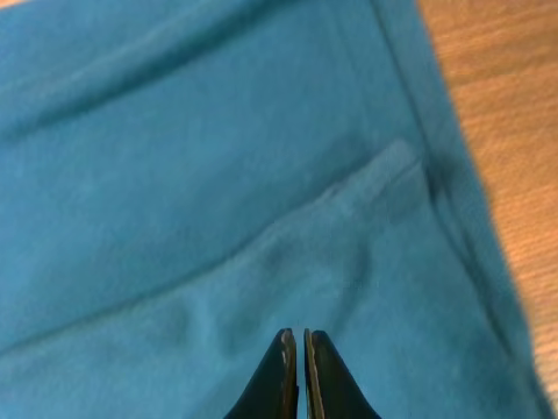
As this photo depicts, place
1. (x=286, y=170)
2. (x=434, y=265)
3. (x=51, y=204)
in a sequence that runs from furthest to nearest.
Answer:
(x=51, y=204)
(x=286, y=170)
(x=434, y=265)

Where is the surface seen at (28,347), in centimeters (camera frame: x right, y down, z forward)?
(-11.9, 6.6, 18.8)

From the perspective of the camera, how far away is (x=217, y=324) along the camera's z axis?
0.562 ft

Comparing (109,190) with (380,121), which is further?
(109,190)

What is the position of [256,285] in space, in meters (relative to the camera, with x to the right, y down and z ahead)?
(-0.010, 0.034, 0.170)

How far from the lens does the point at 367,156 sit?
0.564 feet

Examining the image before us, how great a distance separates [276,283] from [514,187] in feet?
0.370

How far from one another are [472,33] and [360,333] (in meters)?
0.151

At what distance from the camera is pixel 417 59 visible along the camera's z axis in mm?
177

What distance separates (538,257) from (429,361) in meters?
0.063

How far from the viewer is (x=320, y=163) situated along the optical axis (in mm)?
176

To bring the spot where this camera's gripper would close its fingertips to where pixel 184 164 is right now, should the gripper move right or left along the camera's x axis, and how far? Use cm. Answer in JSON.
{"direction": "left", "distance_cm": 5.4}

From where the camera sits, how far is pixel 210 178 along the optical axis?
186mm

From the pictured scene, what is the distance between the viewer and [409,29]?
0.180 metres

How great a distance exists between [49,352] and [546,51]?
273 mm

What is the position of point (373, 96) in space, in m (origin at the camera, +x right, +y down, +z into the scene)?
(0.046, -0.054, 0.177)

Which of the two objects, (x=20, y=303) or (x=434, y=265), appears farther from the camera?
(x=20, y=303)

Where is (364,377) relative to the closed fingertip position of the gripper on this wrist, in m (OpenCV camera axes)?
(0.028, 0.035, 0.059)

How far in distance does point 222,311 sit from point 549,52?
0.630 feet

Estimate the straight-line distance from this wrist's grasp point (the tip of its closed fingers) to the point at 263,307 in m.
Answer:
0.075

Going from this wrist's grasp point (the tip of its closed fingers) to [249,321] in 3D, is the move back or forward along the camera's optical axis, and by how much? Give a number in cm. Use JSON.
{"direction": "forward", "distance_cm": 7.4}

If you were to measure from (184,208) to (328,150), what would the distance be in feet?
0.244

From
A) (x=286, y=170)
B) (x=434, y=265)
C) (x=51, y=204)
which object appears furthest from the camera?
(x=51, y=204)

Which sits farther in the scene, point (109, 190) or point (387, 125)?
point (109, 190)

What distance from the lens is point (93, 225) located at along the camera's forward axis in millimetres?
194

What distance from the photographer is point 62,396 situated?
0.180 m

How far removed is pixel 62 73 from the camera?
0.217 metres
